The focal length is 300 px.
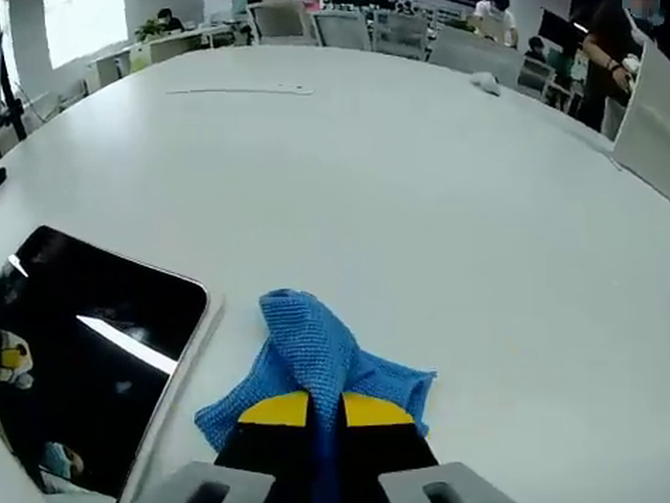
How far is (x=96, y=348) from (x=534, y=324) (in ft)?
0.856

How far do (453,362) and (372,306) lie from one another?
0.054 meters

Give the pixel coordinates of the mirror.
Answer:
(80,355)

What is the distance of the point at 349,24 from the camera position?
1317 mm

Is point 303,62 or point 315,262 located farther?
point 303,62

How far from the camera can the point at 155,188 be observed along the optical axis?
0.226 m

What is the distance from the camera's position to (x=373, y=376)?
113 millimetres

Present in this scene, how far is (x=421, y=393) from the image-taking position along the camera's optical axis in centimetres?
11.7

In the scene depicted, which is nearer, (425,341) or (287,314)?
(287,314)

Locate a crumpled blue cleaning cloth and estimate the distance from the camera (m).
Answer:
(314, 341), 0.103 m

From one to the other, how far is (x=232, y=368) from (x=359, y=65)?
0.763m

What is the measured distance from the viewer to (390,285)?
0.562ft

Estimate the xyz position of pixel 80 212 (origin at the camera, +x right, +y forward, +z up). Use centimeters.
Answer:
(-23.4, 19.9, 3.9)

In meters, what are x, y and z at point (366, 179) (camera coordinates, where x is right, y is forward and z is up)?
(0.028, 0.252, 0.062)

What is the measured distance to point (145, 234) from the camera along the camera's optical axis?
0.184 m

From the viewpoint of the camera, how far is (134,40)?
267.3 centimetres

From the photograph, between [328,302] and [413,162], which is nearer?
[328,302]

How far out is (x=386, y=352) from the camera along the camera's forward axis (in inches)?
5.51

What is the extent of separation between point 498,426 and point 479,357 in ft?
0.133

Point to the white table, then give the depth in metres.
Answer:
[404,158], 0.289 metres
